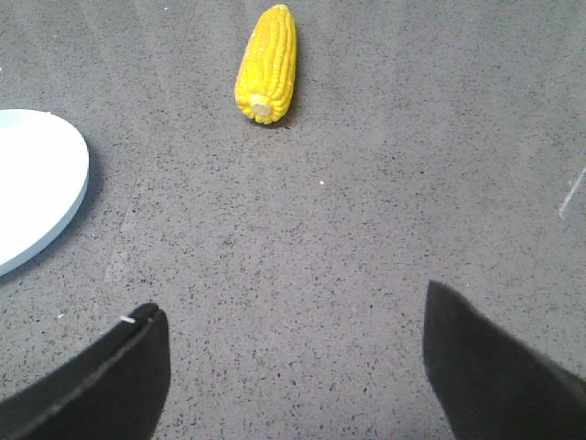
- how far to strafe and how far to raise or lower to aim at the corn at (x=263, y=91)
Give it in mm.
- Left: 28 mm, then up: 30 mm.
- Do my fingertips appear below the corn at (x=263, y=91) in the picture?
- Yes.
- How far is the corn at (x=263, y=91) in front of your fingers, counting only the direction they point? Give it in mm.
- 303 mm.
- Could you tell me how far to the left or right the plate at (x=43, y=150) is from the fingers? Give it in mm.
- Left: 222 mm.
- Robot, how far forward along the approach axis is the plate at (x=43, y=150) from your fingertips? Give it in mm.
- 292 mm.
